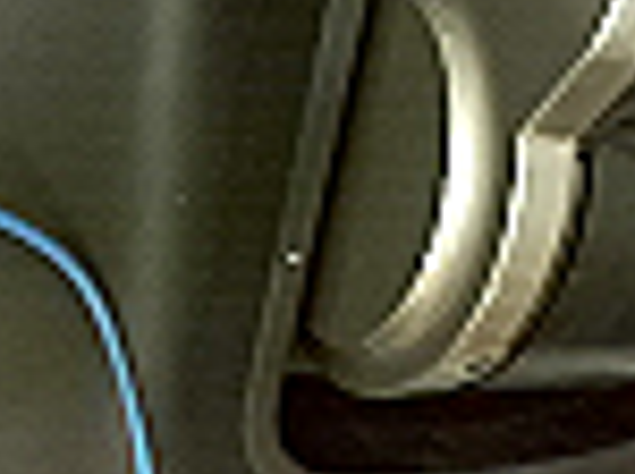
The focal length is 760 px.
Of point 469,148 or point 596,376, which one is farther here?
point 596,376

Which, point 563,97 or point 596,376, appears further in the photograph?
point 596,376

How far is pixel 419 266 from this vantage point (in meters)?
0.17

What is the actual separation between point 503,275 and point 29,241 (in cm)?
11.7

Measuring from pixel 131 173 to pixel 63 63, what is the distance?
3.3cm

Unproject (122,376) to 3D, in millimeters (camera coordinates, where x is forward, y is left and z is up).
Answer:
(217, 55, -40)

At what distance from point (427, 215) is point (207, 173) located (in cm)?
7.0

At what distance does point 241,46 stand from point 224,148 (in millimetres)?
28

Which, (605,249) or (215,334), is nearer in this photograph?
(605,249)

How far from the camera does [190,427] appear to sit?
22.8 centimetres

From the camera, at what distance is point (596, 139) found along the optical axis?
0.16 meters

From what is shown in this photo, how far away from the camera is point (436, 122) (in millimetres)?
172

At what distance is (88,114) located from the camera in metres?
0.21

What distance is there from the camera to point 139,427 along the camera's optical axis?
22.1 centimetres

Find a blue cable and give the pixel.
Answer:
[114,359]

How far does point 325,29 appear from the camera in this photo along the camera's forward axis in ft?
0.62

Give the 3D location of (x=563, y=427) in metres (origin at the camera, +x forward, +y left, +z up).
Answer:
(0.300, -0.100, -0.077)

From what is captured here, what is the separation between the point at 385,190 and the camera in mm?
187
